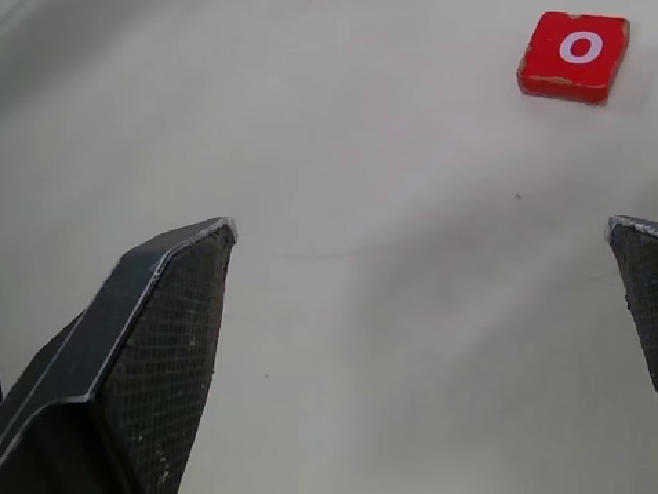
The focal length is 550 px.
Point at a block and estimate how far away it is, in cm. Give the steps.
Position in the image: (573, 55)
Edges: (526, 49), (620, 62)
Apparent size = sqrt((620 - 526)**2 + (62 - 49)**2) = 95 px
Real size ~ 3.1 cm
Distance = focal length * real size / apparent size = 550 * 3.1 / 95 = 17.9 cm
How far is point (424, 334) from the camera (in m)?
0.16
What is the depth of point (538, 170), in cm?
17.3
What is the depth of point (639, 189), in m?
0.16
